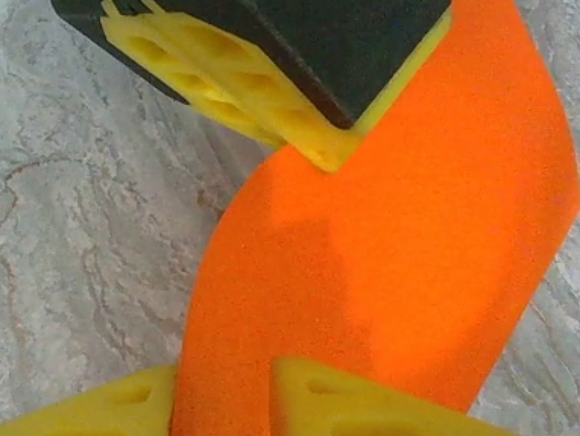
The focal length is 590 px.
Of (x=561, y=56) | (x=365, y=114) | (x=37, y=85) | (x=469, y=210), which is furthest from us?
(x=561, y=56)

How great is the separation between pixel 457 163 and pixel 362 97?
0.091 meters

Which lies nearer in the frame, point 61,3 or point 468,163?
point 61,3

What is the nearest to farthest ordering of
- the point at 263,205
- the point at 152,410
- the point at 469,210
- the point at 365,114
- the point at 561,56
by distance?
the point at 152,410 → the point at 365,114 → the point at 263,205 → the point at 469,210 → the point at 561,56

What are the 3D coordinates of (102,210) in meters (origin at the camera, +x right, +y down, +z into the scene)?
(-0.050, -0.002, 0.154)

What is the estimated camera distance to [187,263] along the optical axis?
15.9cm

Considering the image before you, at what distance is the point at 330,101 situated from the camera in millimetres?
92

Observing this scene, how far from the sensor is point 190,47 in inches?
3.67

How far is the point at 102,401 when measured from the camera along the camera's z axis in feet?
0.253

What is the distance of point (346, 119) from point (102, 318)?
83 millimetres

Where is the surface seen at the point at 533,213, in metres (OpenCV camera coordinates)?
(0.077, -0.002, 0.199)

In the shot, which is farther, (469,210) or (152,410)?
(469,210)

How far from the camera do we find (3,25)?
16.1cm

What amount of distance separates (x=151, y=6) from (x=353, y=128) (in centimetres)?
3.9

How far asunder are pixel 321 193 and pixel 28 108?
8.3 centimetres

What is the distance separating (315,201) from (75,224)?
0.203 feet

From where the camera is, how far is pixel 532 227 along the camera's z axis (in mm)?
198

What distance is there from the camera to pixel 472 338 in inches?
7.02

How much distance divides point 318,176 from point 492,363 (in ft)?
0.275

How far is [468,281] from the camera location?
17.9 centimetres

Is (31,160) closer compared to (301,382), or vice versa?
(301,382)

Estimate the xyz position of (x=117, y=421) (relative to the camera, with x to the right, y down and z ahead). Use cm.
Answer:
(-2.1, 2.5, 7.2)

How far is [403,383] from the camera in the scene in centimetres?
16.1
